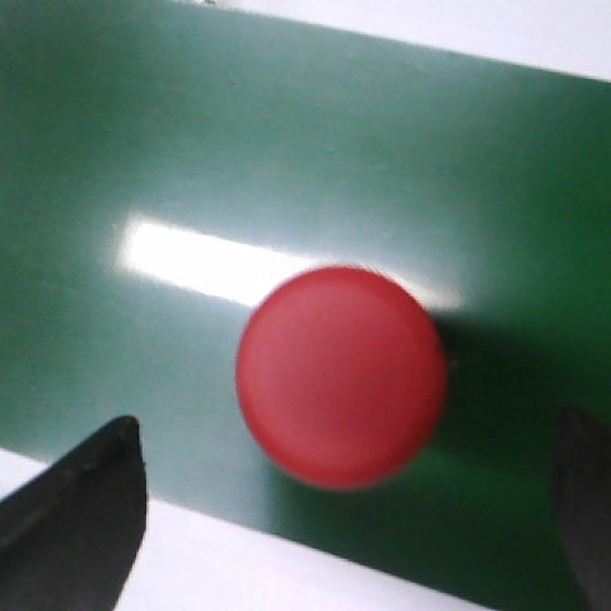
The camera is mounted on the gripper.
How wide do my fingers need to spread to hold the red button @ [343, 363] (mm)?
I'd estimate 39 millimeters.

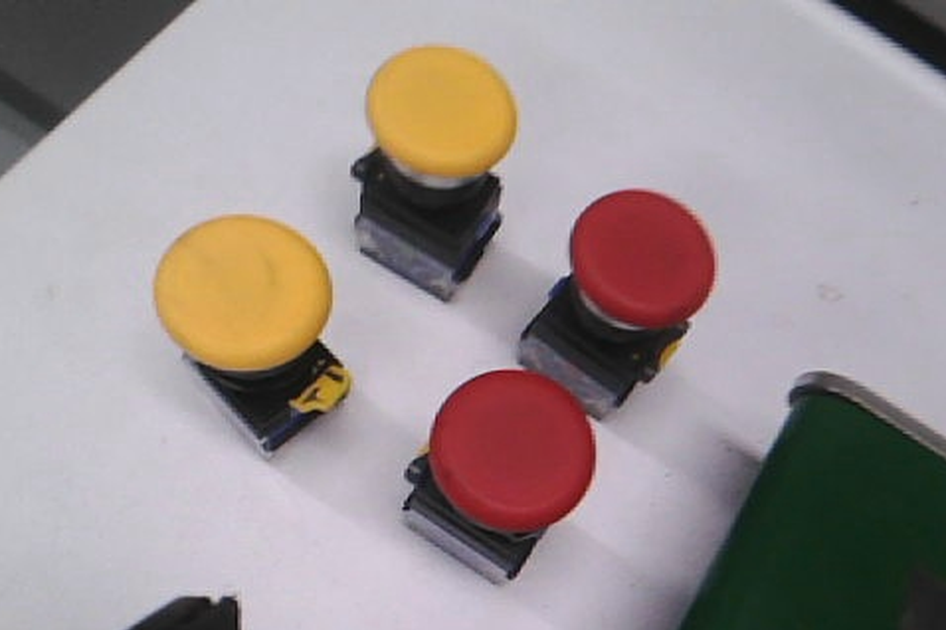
How wide do my fingers need to spread to hold the yellow button @ [242, 282] (mm)?
I'd estimate 38 millimeters.

